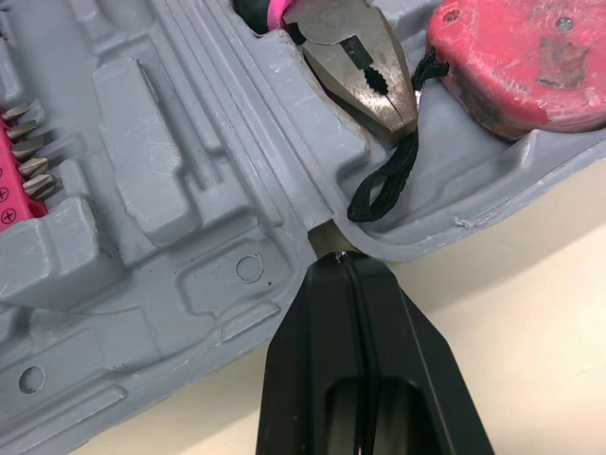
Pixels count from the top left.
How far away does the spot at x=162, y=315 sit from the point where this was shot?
0.104 m

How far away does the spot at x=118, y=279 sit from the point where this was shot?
0.107 m

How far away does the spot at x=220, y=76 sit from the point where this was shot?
0.114 m

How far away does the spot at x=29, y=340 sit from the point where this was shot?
0.105 m

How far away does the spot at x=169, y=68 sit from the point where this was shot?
0.118 m

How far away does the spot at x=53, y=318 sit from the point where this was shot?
0.107 m

